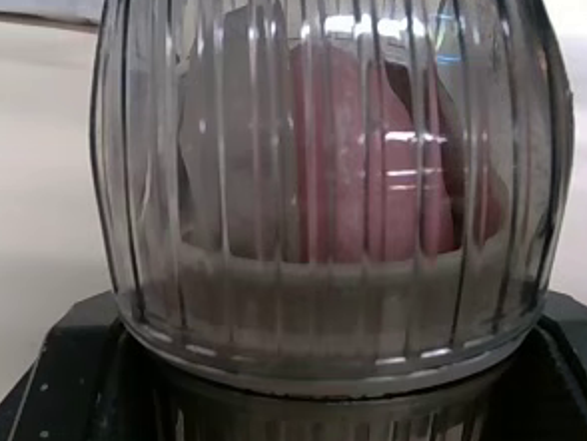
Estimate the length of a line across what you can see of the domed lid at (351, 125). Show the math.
Real span ≈ 4.2 cm
Edges: (94, 125), (572, 125)
Span in pixels = 572 - 94 = 478 px
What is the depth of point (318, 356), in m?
0.067
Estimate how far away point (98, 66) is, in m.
0.073
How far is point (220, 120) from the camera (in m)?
0.064
